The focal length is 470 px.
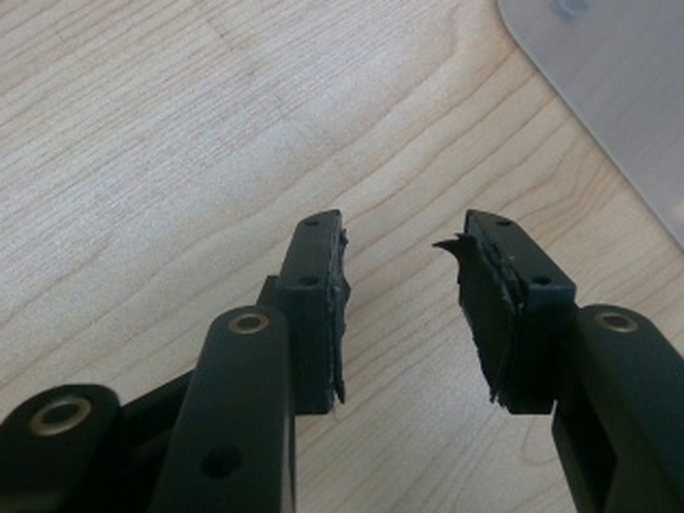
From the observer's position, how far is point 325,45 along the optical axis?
0.153 metres

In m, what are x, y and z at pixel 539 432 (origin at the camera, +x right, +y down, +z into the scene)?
(0.062, 0.055, 0.140)

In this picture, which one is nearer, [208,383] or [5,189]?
[208,383]

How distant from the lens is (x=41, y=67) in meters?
0.146

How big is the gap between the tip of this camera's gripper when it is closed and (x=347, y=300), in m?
0.030

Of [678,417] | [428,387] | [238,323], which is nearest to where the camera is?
[678,417]

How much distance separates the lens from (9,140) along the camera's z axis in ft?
0.467

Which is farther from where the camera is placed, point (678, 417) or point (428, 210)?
point (428, 210)

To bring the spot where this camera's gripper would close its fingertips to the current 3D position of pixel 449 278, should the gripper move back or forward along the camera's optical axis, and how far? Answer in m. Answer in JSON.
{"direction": "forward", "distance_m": 0.032}

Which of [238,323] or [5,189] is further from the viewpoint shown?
[5,189]

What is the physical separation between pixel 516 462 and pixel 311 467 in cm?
6.3

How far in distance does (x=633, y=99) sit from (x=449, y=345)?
10.9 cm

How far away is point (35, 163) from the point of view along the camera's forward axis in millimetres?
142

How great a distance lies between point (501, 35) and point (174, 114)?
113mm

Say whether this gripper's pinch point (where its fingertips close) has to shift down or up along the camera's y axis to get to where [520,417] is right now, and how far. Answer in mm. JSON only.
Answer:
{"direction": "down", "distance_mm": 43}

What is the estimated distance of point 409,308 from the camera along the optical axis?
0.143 metres

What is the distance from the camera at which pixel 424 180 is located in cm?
14.9

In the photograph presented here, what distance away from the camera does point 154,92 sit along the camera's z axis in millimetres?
147

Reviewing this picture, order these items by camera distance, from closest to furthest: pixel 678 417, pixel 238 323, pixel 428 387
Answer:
pixel 678 417
pixel 238 323
pixel 428 387

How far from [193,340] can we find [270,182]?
0.053 meters

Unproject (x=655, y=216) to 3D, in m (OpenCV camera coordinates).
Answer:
(0.108, -0.014, 0.152)

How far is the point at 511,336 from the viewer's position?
78 millimetres

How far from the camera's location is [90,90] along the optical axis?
0.478 ft

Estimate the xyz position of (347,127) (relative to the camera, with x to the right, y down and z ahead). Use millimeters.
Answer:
(2, -42, 150)

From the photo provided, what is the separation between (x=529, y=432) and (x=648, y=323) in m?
0.083

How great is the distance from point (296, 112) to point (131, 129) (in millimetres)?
50

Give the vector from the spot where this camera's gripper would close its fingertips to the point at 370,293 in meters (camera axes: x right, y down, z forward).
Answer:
(-0.007, 0.004, 0.030)
